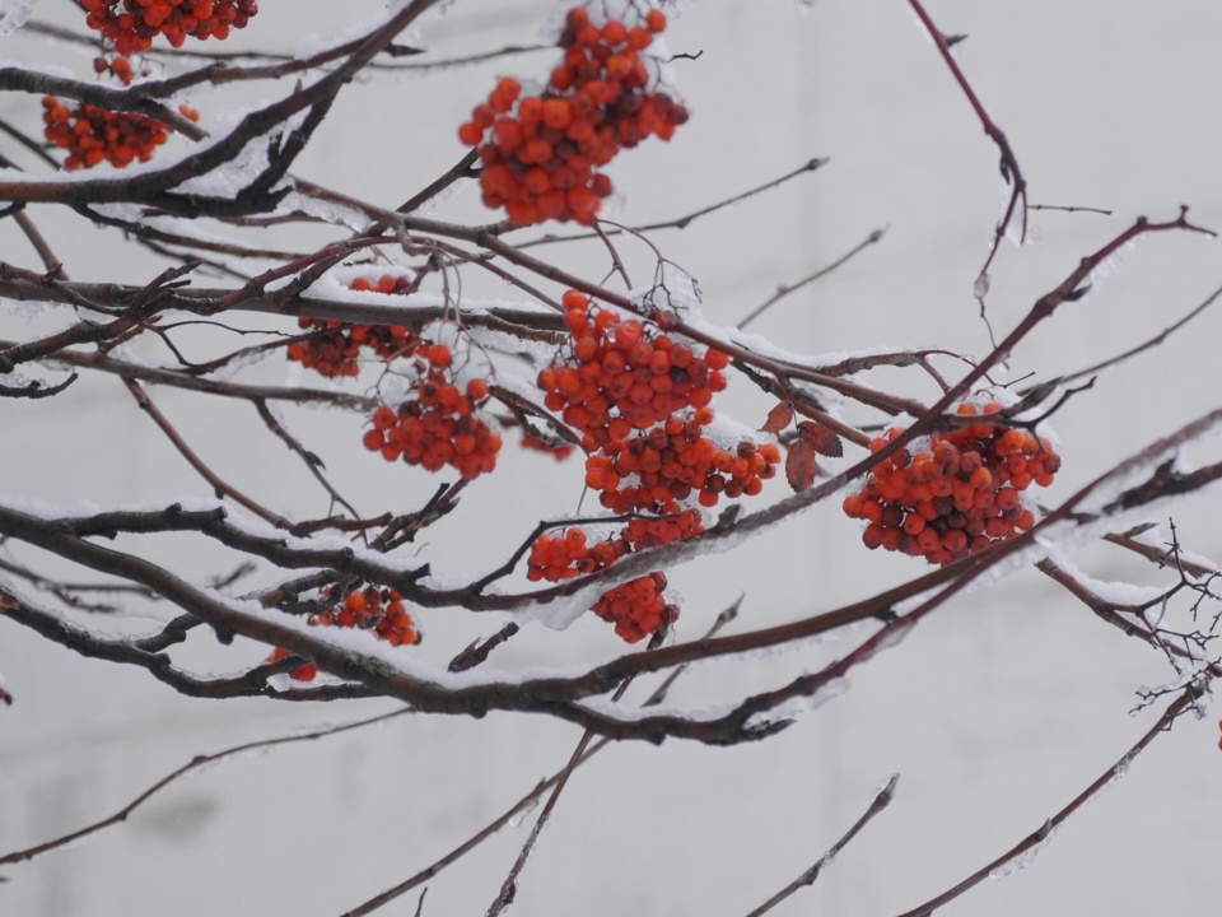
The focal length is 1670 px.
**How far from the camera would you say the thin twig at x=1068, y=810 is in meters? Digits only.**
0.723

**How far from the camera would you say the red berry cluster at x=954, y=489 is in meters? Digits only.**
0.698

**How far from the camera would you say the snow-capped berry cluster at x=640, y=451 is in meters? Digits only.**
0.748

**How far from the camera would you say the brown branch at x=1156, y=338 is in meters? Digits only.**
0.694

**Determine whether the snow-capped berry cluster at x=640, y=451 is narrower than 0.2 metres.**
Yes

**how long the red berry cluster at x=954, y=489 is in meters? Digits only.**
0.092

